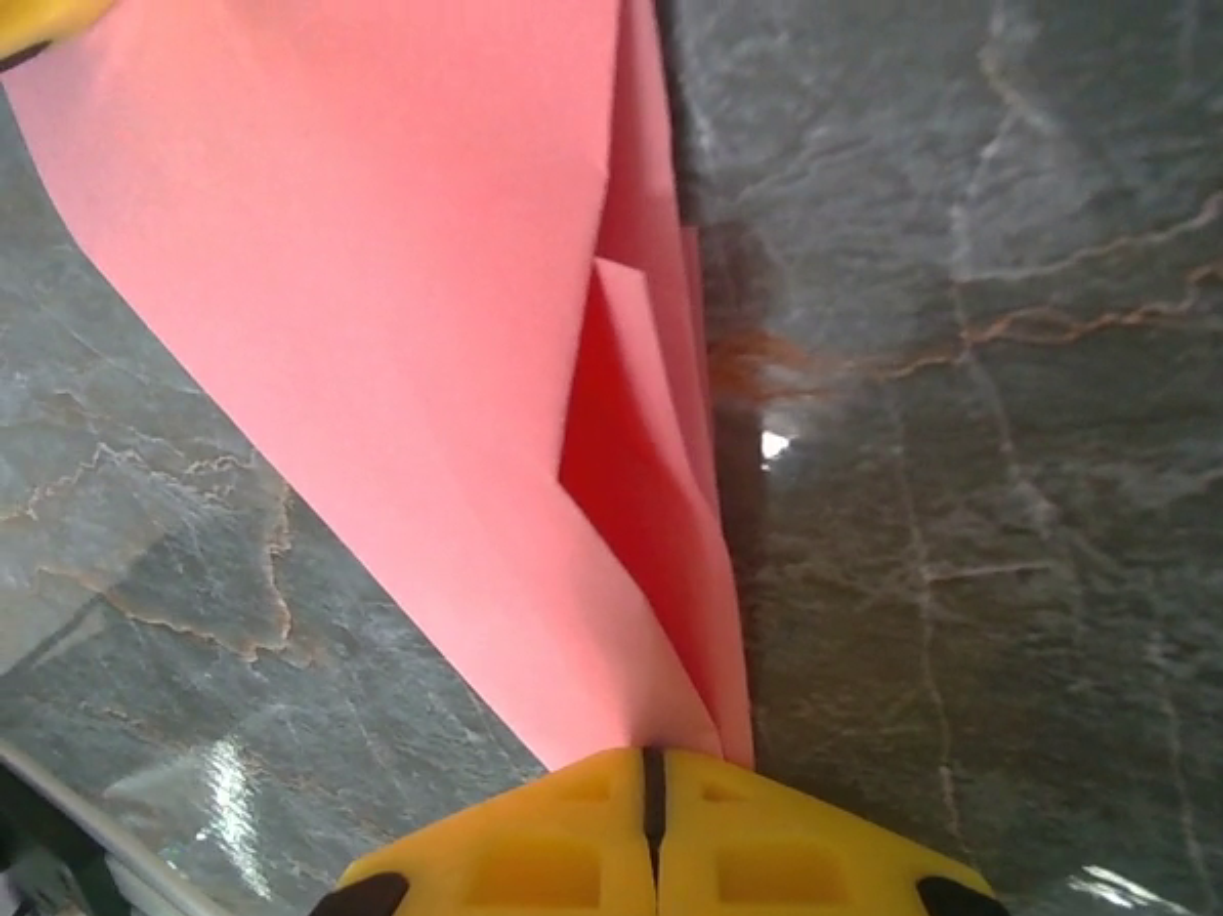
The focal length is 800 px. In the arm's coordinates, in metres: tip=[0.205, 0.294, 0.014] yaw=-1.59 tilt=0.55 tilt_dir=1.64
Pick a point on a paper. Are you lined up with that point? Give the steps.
Paper: pixel (390, 220)
Going straight down, the gripper lands at: (671, 780)
Offset right in the image ≈ -0.030 m
Offset up in the image ≈ 0.061 m
Image right, in the arm's axes = (cos(yaw), sin(yaw)) = (cos(-1.59), sin(-1.59)) = (-0.019, -1.000)
Image up, in the arm's axes = (-sin(yaw), cos(yaw)) = (1.000, -0.019)
Move = offset right × image right + offset up × image up = -0.030 × (-0.019, -1.000) + 0.061 × (1.000, -0.019) = (0.062, 0.029) m
Goal = tip + move = (0.205, 0.294) + (0.062, 0.029) = (0.267, 0.323) m
Length of the move = √(0.062² + 0.029²) = 0.068 m
Lined up (within 0.02 m)? 0.068 ≥ 0.02, so no
